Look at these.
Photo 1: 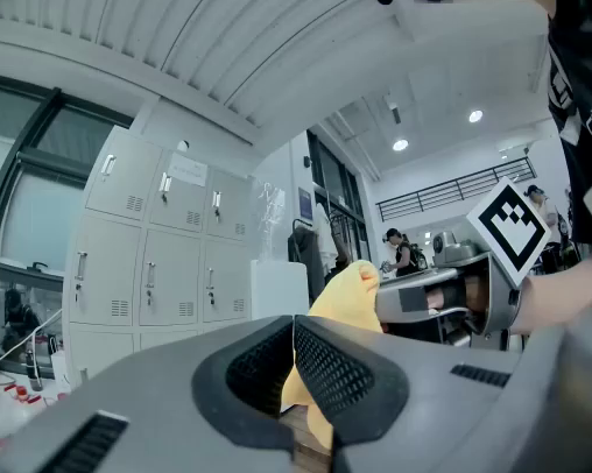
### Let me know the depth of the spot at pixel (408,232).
5.60 metres

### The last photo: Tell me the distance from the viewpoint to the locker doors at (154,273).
0.66 metres

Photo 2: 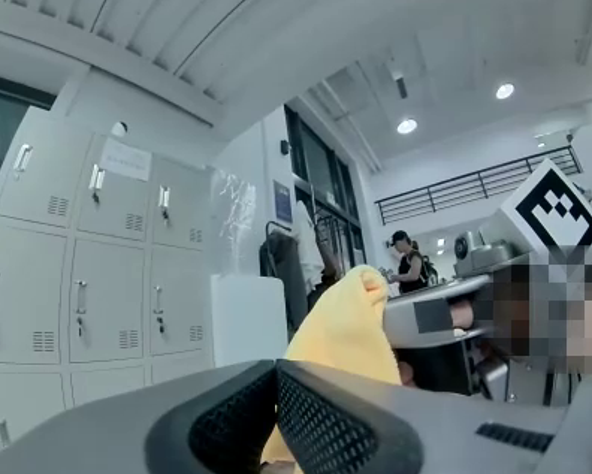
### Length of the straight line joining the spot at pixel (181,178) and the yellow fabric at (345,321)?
1.12 metres

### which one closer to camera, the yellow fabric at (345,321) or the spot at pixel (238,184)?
the yellow fabric at (345,321)

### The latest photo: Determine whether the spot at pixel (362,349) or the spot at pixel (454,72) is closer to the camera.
the spot at pixel (362,349)

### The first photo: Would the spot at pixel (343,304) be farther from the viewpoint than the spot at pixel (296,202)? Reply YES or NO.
NO

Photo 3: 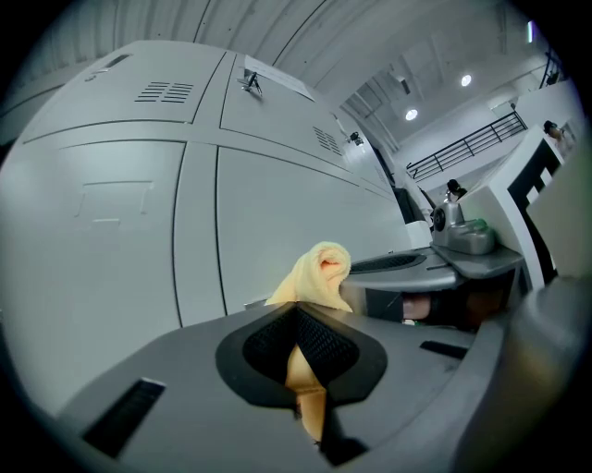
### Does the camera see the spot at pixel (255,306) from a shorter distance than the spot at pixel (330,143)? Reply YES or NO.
YES

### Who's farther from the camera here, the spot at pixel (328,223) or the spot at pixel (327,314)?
the spot at pixel (328,223)

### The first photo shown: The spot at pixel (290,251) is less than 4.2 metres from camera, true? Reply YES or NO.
YES

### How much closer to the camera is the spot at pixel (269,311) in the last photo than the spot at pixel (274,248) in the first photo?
1.29 metres

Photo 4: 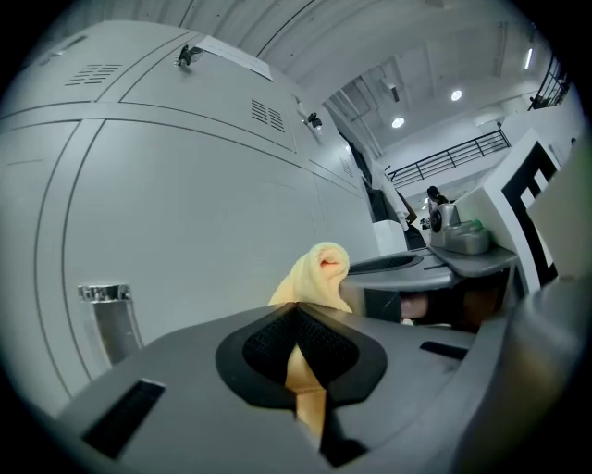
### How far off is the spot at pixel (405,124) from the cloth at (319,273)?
6.51 metres

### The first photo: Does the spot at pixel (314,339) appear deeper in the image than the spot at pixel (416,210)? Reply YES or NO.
NO

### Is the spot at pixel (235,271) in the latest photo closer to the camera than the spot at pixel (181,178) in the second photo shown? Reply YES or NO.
YES

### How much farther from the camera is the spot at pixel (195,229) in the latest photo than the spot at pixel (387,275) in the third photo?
0.03 metres

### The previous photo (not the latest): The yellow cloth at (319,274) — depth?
0.08 metres

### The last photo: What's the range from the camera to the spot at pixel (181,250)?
0.09 metres

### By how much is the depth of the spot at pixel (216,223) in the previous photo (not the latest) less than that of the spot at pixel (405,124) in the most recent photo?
3.35 metres

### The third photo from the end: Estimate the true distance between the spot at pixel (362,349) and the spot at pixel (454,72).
5.71 metres

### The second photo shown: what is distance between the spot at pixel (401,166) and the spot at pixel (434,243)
2.30 metres

